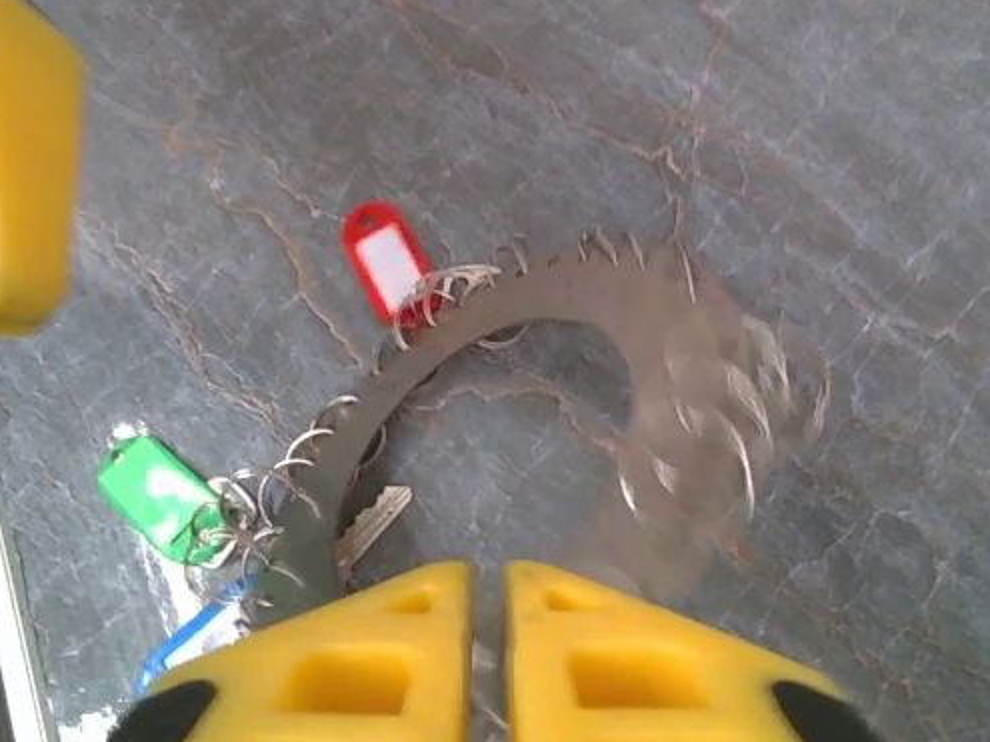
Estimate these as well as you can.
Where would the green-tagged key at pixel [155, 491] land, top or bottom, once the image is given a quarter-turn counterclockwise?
Bottom.
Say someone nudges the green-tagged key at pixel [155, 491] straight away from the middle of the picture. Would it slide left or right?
Left.
